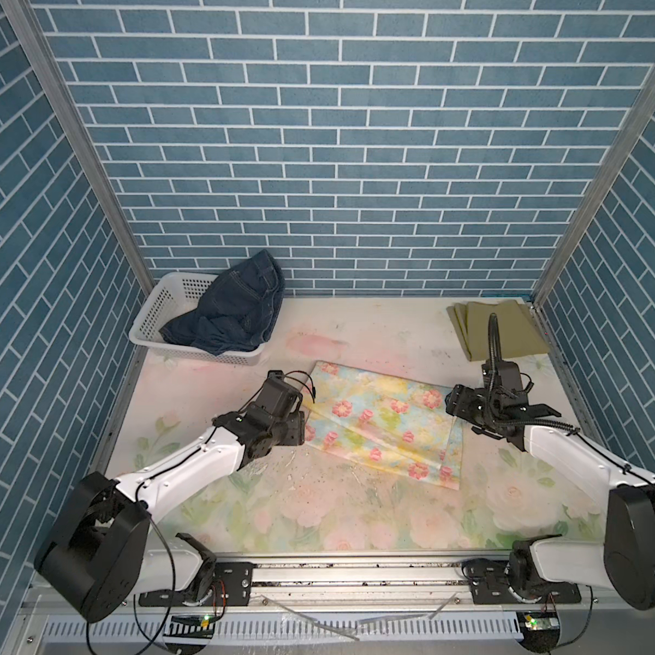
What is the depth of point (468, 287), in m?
1.264
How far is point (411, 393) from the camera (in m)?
0.999
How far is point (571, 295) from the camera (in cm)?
112.5
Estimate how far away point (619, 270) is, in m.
0.934
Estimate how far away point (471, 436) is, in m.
0.952
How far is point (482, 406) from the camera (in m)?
0.775
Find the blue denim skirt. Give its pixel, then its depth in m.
(242, 306), 1.165 m
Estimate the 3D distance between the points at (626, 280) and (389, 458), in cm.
67.0
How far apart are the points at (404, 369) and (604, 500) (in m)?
0.635
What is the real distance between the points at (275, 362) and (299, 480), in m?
0.332
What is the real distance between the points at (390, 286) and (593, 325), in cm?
55.2
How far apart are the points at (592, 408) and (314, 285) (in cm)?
83.7
